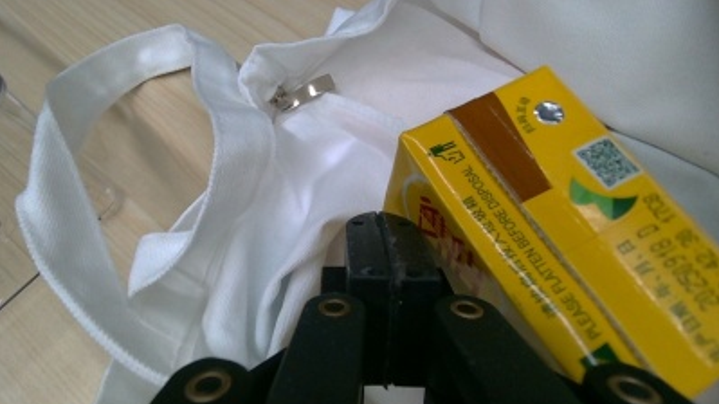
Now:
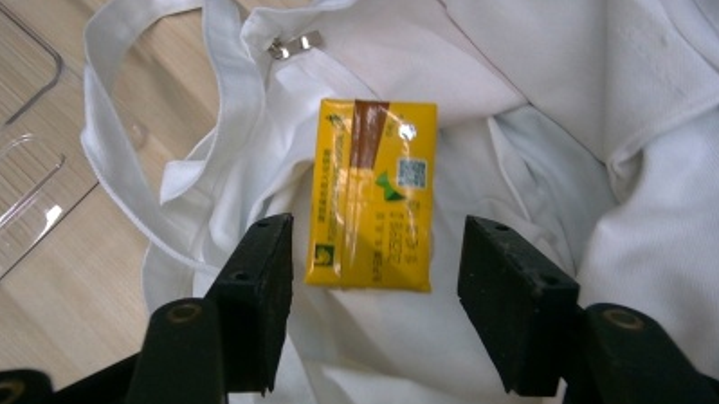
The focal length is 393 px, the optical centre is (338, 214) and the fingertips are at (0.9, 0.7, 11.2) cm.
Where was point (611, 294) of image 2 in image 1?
out of view
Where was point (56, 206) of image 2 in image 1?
out of view
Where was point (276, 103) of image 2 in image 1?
[287, 154]
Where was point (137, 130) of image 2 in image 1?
[111, 194]
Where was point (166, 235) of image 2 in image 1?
[136, 343]
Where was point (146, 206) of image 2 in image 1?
[108, 299]
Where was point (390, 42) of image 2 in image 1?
[418, 77]
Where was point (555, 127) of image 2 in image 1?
[649, 150]
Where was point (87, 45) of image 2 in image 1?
[49, 96]
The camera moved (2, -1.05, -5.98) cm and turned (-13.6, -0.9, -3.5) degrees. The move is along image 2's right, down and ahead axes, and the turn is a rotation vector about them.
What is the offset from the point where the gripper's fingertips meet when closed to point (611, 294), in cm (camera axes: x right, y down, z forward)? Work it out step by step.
In image 1: out of view, so can't triangulate
Depth by eye ~ 14.6 cm
Right of the camera ~ 10.3 cm
Down from the camera ~ 3.0 cm
From the fingertips = (right, down, depth) - fingertips = (10.3, 3.0, 14.6) - (0.9, 0.7, 11.2) = (9.4, 2.3, 3.4) cm
Between the fingers? no
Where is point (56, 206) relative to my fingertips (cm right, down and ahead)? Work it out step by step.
In image 1: out of view, so can't triangulate
Depth by eye ~ 23.7 cm
Right of the camera ~ -17.2 cm
Down from the camera ~ -0.5 cm
From the fingertips = (right, down, depth) - fingertips = (-17.2, -0.5, 23.7) - (0.9, 0.7, 11.2) = (-18.1, -1.2, 12.5) cm
Between the fingers? no
